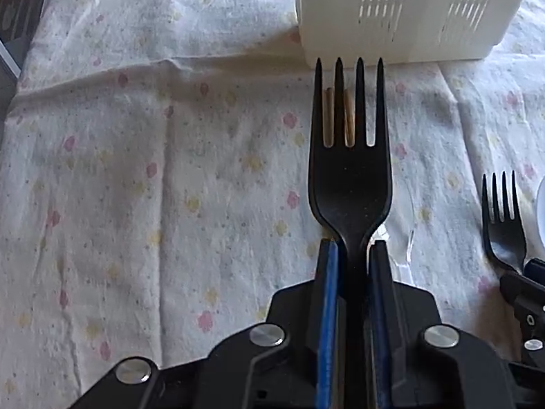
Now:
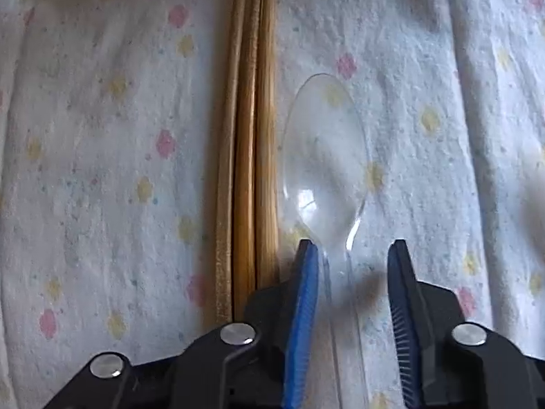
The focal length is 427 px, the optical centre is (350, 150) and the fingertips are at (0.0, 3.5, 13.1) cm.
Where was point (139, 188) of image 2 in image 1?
[277, 227]
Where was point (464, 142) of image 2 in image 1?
[474, 192]
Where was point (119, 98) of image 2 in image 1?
[258, 171]
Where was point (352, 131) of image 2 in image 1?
[407, 189]
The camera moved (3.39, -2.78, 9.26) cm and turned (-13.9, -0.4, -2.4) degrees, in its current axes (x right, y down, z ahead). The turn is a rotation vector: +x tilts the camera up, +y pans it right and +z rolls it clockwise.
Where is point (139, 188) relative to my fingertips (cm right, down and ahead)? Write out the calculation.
Same point in image 1: (277, 227)
Lens distortion: too large to triangulate
Estimated depth ≈ 13.0 cm
Right of the camera ≈ -7.1 cm
Down from the camera ≈ 1.3 cm
From the fingertips = (right, down, depth) - fingertips = (-7.1, 1.3, 13.0) - (0.0, 3.5, 13.1) = (-7.1, -2.2, -0.1) cm
If I closed now, would that point be between the fingertips? no
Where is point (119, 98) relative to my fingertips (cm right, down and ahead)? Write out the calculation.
Same point in image 1: (258, 171)
Lens distortion: too large to triangulate
Estimated depth ≈ 13.7 cm
Right of the camera ≈ -8.3 cm
Down from the camera ≈ -1.9 cm
From the fingertips = (right, down, depth) - fingertips = (-8.3, -1.9, 13.7) - (0.0, 3.5, 13.1) = (-8.3, -5.4, 0.6) cm
If I closed now, would that point be between the fingertips? no
